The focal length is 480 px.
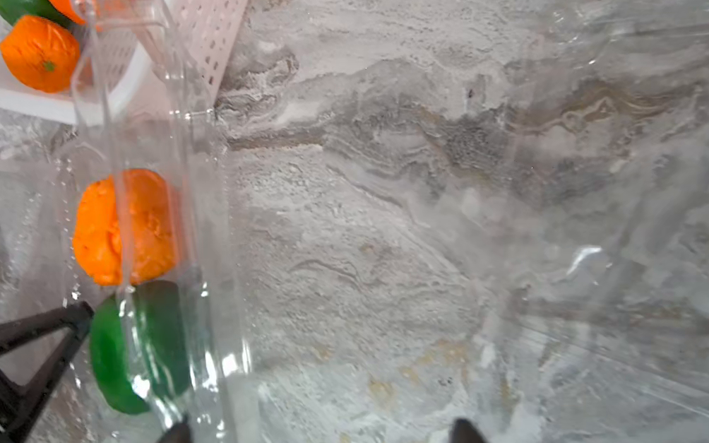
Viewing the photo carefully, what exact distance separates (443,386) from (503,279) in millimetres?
61

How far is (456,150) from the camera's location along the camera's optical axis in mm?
284

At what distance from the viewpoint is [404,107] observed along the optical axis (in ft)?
0.99

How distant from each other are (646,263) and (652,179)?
3.8 cm

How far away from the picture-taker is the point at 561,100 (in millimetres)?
267

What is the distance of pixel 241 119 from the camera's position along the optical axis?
1.155 ft

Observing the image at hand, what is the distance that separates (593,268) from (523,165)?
5.9cm

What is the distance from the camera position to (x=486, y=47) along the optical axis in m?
0.29

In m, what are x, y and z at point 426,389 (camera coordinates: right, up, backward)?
(0.037, -0.082, -0.267)

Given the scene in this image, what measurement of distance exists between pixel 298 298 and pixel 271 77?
155mm

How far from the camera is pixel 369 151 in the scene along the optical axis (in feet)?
1.00

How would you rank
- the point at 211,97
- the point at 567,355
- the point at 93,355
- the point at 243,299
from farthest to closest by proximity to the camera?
the point at 211,97, the point at 243,299, the point at 93,355, the point at 567,355

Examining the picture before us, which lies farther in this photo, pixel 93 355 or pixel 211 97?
pixel 211 97

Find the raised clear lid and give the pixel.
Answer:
(147, 114)

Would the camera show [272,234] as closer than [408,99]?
No

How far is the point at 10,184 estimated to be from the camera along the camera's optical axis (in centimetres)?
45.5

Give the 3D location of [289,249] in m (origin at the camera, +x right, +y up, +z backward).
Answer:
(-0.044, -0.016, -0.315)

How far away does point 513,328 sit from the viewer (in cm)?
25.6
